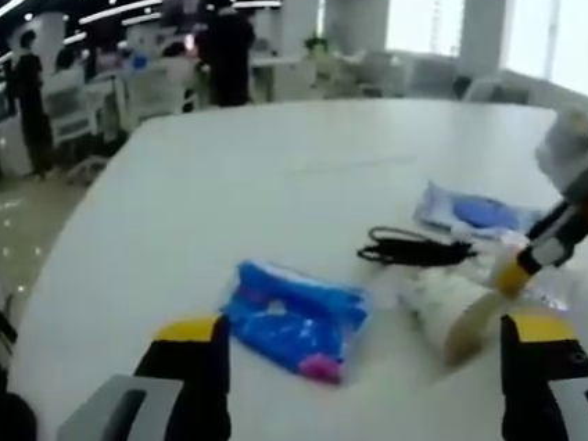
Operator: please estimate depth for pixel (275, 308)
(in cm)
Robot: approximately 26.3 centimeters
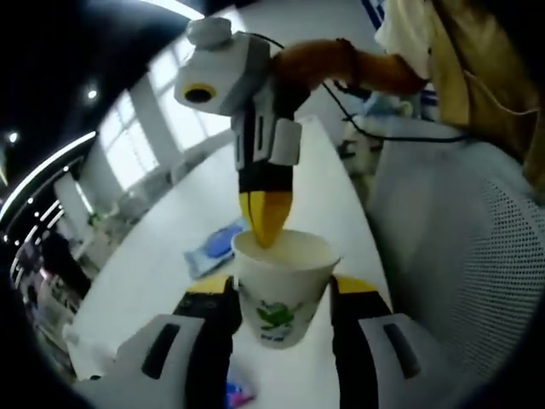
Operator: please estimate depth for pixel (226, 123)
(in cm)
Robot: approximately 229.3 centimeters
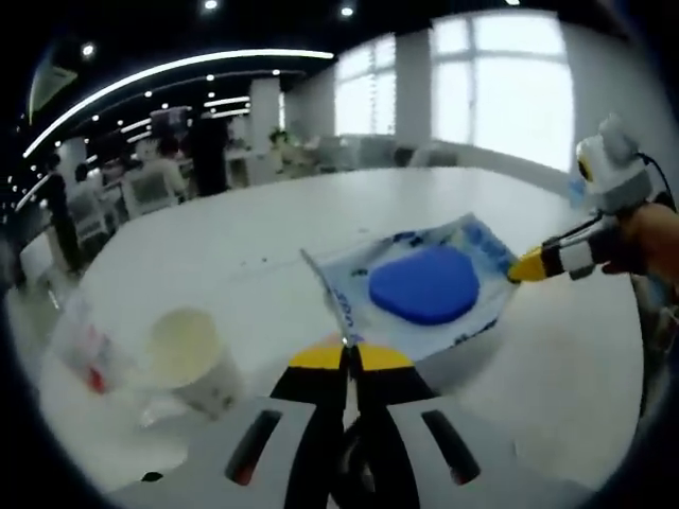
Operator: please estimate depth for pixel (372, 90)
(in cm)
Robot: approximately 291.7 centimeters
